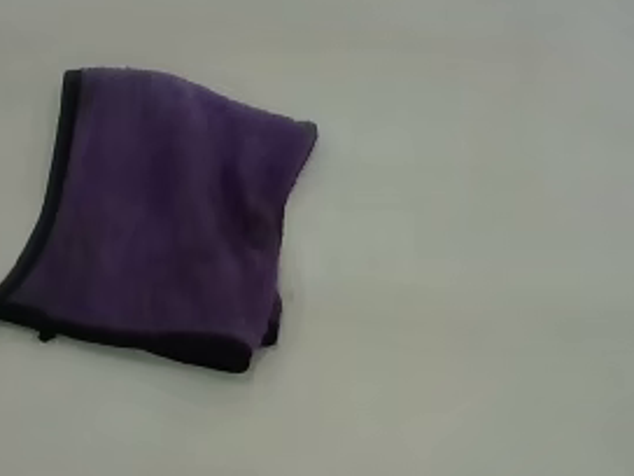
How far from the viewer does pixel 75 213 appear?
0.571 m

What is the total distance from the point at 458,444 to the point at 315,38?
8.16 inches

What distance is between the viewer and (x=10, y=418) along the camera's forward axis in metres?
0.528

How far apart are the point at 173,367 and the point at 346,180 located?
0.111 meters

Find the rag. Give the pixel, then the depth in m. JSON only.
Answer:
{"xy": [168, 229], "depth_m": 0.564}

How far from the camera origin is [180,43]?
63.5 centimetres

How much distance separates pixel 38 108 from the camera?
615mm

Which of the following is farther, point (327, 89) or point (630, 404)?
point (327, 89)

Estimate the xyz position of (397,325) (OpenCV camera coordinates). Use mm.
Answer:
(31, 34, 549)

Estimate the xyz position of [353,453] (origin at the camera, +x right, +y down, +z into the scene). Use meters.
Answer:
(0.013, 0.079, 0.517)

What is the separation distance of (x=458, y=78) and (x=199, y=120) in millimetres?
116

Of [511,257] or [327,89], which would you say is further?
[327,89]

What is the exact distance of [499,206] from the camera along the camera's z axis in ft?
1.903

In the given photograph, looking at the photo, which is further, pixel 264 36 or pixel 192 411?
pixel 264 36

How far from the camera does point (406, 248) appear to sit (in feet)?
1.867

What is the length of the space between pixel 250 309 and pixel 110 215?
72 millimetres

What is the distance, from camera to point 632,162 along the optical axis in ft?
1.940

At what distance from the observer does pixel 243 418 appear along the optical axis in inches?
20.71
